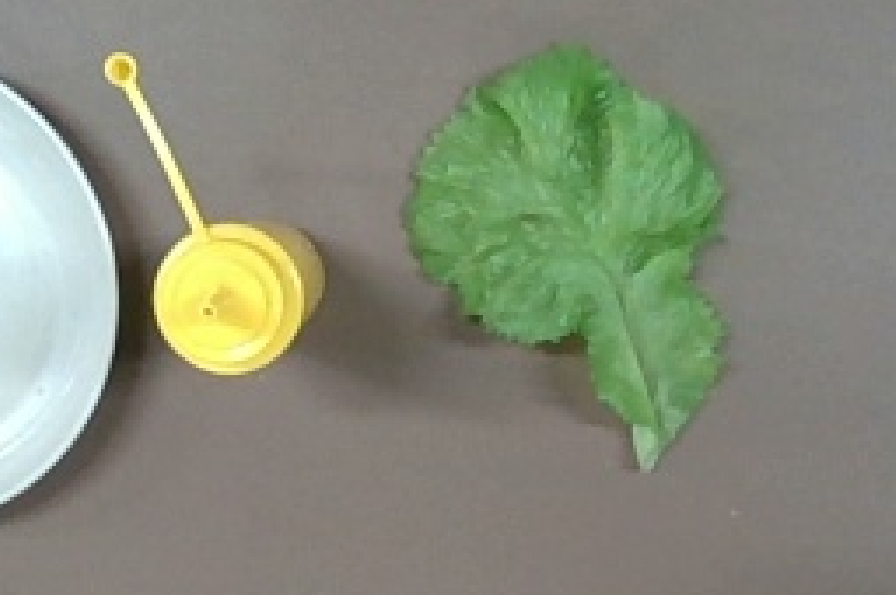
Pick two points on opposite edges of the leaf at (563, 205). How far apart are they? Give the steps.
Real size ~ 14.4 cm
Edges: (459, 113), (724, 347)
Apparent size = sqrt((724 - 459)**2 + (347 - 113)**2) = 354 px
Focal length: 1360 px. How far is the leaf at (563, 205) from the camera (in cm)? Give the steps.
Distance from the camera = focal length * real size / apparent size = 1360 * 14.4 / 354 = 55.3 cm
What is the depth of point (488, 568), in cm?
58.4
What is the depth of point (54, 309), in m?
0.562
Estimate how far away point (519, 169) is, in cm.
54.1
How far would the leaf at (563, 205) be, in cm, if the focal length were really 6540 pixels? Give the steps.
Distance from the camera = focal length * real size / apparent size = 6540 * 14.4 / 354 = 266.0 cm
